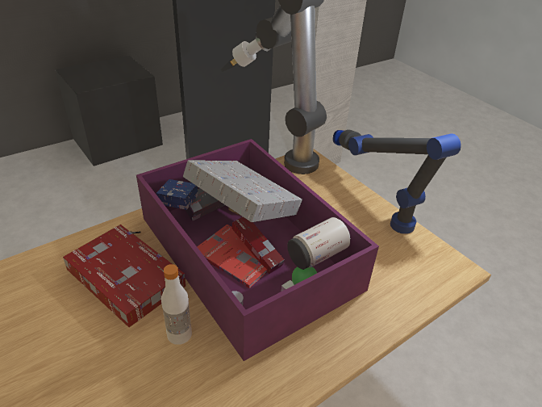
camera-to-box at column 242, row 189 distance:
1.24m.
the book at column 232, row 257 z-depth:
1.34m.
straight-line distance the box at column 242, row 189 to the book at column 232, row 257:
0.22m.
the spot at pixel column 123, row 249 depth (from camera):
1.29m.
the spot at pixel column 191, row 60 depth estimate:
2.36m.
